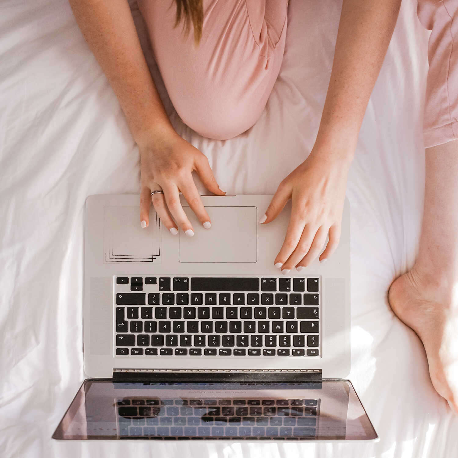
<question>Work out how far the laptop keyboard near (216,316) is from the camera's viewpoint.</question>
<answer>74.1 cm</answer>
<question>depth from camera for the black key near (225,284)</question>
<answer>73.9 cm</answer>
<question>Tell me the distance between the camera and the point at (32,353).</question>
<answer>75.8 cm</answer>
